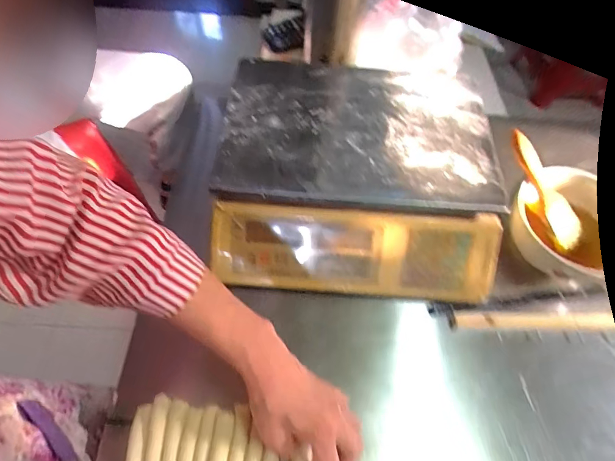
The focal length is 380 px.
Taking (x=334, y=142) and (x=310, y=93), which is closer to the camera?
(x=334, y=142)

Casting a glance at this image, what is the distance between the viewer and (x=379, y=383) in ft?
1.46

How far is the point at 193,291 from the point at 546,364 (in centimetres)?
41.2

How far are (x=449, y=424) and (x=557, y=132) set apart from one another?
54.5cm

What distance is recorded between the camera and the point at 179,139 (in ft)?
4.10

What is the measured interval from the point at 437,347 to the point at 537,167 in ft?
0.88

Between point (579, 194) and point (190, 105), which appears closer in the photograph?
point (579, 194)

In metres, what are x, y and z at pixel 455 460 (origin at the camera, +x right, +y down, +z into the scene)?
(0.161, 0.250, 0.417)

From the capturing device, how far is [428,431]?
428 millimetres

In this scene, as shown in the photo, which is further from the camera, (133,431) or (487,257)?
(487,257)

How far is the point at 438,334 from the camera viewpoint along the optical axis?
18.21 inches

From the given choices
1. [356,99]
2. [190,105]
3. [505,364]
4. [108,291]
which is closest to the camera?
[108,291]

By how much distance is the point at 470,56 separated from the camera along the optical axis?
114.4cm

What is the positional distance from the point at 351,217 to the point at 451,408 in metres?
0.25

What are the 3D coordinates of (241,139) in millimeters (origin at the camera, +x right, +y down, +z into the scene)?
(-79, -110, 462)

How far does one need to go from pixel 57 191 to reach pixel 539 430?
0.51 m

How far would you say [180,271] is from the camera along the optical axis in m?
0.32

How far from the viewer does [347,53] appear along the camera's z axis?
72.8cm

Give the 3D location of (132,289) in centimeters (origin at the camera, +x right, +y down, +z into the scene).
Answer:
(-13.8, 4.6, 30.2)

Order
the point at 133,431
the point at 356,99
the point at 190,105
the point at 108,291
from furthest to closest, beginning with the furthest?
the point at 190,105 → the point at 356,99 → the point at 133,431 → the point at 108,291

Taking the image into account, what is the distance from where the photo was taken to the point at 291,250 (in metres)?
0.46

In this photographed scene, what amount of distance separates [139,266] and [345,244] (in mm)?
235

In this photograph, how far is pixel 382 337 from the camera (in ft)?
1.48
